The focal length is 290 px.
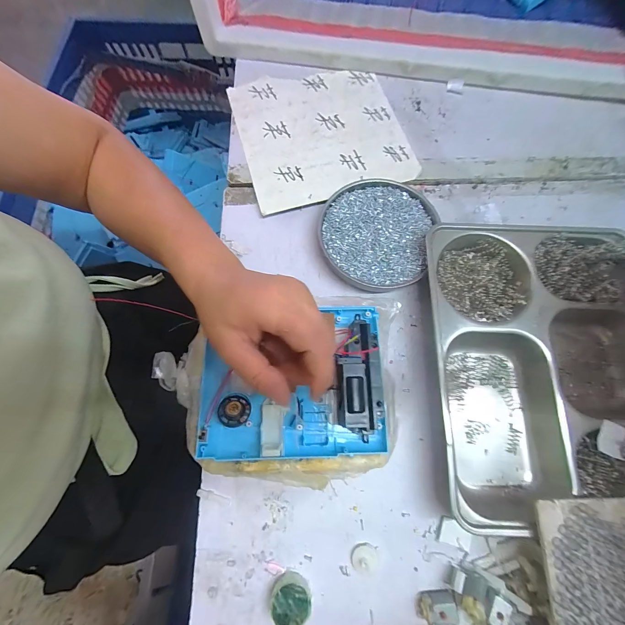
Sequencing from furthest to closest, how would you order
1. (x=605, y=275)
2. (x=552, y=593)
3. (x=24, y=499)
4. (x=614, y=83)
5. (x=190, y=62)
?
(x=190, y=62), (x=614, y=83), (x=605, y=275), (x=552, y=593), (x=24, y=499)

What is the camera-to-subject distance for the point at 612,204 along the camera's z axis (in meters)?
0.361

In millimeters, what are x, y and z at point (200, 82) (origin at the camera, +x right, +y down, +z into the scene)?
(-376, -772, 984)

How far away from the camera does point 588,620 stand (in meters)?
0.212

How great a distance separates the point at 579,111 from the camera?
1.303 feet

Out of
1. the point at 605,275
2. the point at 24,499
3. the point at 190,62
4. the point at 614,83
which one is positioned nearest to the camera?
the point at 24,499

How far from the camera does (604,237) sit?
0.311 meters

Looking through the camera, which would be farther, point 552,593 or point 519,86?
point 519,86

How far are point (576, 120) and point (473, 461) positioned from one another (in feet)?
1.525

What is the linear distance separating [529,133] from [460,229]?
0.216 meters

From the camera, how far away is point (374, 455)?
0.252 metres

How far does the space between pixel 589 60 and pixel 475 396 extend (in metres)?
0.481

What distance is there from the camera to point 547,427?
281 mm

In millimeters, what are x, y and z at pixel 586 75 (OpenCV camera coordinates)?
(363, -313, 389)

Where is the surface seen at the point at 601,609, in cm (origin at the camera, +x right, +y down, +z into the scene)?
(21.0, 21.5, 21.3)

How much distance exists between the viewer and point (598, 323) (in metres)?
0.305

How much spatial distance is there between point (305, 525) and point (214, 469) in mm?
100

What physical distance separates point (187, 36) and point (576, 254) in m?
1.183

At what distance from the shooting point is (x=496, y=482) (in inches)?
10.84

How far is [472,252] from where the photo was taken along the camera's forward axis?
326 millimetres

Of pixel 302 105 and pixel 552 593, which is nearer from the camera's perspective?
pixel 552 593

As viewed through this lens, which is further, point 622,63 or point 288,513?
point 622,63

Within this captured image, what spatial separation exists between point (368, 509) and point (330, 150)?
41.2 centimetres
